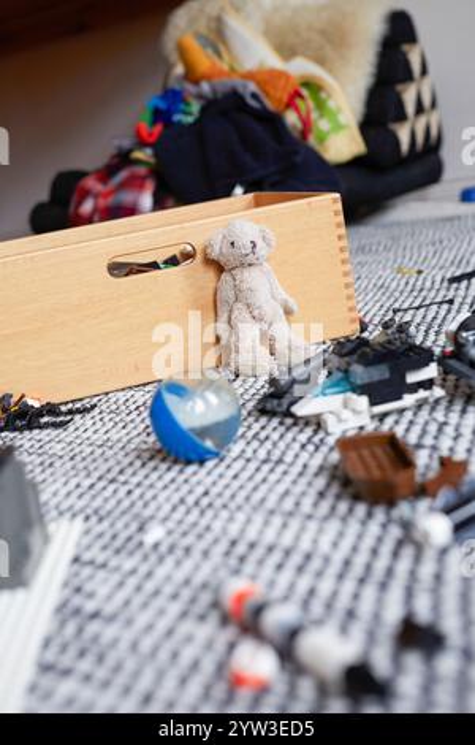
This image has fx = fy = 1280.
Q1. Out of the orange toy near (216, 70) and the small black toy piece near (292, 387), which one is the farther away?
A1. The orange toy

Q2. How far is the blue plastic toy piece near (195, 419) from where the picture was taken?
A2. About 103.6 cm

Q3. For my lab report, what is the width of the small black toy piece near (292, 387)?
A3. About 2.6 cm

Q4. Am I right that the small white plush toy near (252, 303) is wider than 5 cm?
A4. Yes

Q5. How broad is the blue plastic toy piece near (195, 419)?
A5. About 7.1 cm

